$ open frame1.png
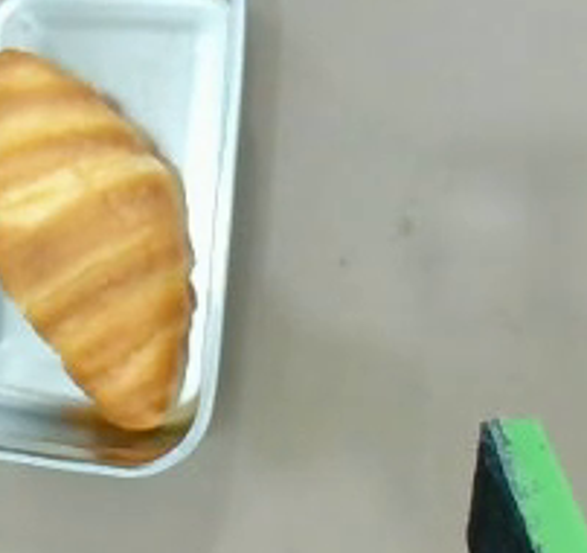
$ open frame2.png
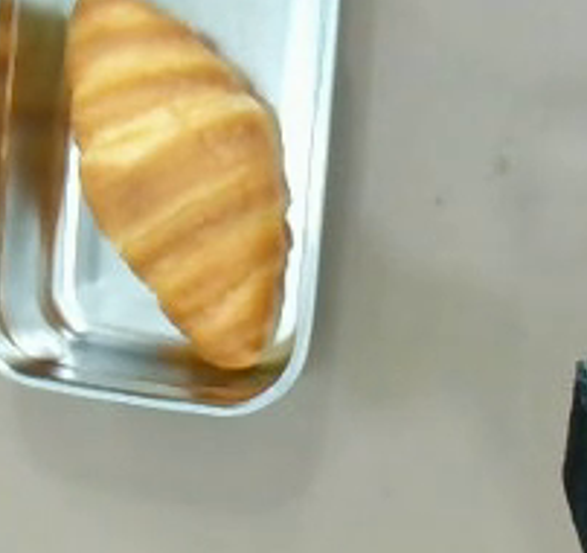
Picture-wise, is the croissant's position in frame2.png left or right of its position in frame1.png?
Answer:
Right
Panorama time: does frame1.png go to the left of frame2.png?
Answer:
No
